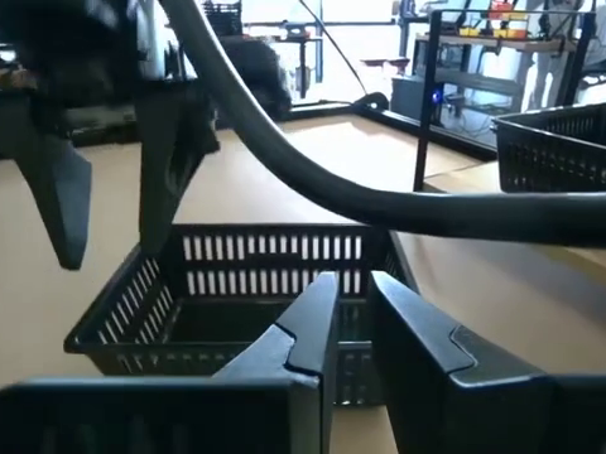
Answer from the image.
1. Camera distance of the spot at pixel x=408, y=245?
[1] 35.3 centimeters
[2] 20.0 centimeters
[1]
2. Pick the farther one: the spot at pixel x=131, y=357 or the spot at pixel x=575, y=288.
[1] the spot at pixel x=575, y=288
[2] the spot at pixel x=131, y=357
[1]
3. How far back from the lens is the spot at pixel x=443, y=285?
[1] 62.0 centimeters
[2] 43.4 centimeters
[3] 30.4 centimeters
[3]
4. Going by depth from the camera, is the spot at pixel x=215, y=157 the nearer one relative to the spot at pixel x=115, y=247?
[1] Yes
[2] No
[2]
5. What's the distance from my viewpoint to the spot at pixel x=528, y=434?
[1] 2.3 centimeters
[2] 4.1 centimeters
[2]
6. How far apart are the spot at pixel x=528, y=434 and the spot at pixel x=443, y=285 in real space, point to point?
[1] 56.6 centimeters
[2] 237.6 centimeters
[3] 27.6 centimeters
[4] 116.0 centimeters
[3]
